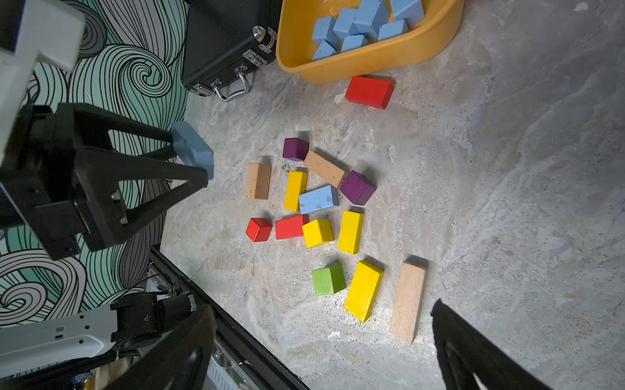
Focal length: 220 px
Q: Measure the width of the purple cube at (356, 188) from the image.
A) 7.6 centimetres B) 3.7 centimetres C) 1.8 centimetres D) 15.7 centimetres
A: B) 3.7 centimetres
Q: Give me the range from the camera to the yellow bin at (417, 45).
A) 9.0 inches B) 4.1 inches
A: A) 9.0 inches
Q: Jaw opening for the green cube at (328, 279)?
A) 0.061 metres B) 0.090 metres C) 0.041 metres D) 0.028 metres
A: C) 0.041 metres
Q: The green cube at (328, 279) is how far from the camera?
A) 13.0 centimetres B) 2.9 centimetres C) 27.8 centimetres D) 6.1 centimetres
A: C) 27.8 centimetres
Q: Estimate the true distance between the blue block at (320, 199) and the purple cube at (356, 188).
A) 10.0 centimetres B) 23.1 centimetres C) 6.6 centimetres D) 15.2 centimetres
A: C) 6.6 centimetres
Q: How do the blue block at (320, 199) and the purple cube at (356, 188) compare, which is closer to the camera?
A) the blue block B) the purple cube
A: B) the purple cube
